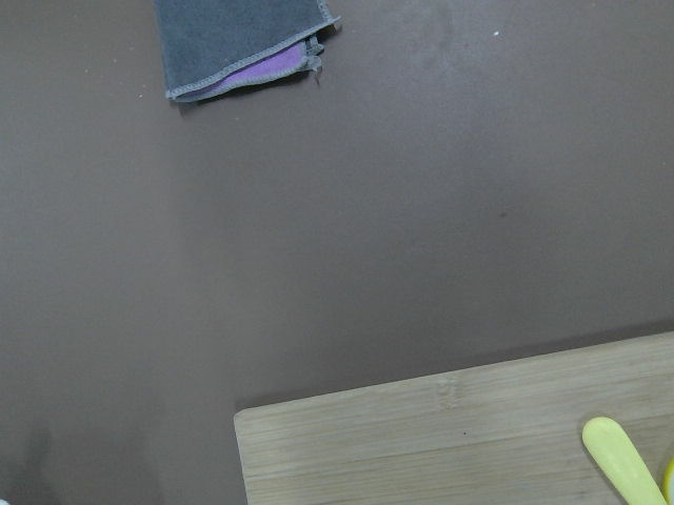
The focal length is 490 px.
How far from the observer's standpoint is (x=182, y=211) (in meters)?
0.369

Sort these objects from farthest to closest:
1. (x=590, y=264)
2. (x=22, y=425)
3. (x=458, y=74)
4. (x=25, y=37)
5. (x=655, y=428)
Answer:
(x=25, y=37)
(x=22, y=425)
(x=458, y=74)
(x=590, y=264)
(x=655, y=428)

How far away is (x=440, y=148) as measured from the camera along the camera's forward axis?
0.330m

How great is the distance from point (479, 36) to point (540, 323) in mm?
196

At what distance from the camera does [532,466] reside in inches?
11.20

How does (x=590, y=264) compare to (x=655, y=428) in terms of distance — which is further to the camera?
(x=590, y=264)

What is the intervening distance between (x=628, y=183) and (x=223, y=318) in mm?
284

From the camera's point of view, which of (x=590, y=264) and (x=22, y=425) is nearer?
(x=590, y=264)

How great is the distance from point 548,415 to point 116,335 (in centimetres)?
30.7

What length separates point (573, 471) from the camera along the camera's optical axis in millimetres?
279

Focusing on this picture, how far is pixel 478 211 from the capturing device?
32.1 cm

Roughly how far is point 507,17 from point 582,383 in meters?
0.241

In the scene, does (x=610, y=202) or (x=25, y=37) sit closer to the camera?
(x=610, y=202)

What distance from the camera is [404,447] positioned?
0.302 m

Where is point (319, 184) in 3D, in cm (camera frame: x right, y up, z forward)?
(-1.3, 4.7, 34.7)

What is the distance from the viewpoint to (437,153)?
331mm

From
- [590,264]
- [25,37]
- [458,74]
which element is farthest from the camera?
[25,37]

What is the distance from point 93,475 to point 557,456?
1.072ft

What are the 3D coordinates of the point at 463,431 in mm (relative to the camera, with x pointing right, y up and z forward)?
(76, -110, 295)

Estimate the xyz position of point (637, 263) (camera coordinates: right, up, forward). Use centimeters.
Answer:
(18.3, -0.8, 29.7)

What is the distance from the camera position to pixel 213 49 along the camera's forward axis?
0.364 metres

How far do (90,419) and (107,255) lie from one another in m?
0.126

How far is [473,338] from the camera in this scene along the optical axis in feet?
1.031
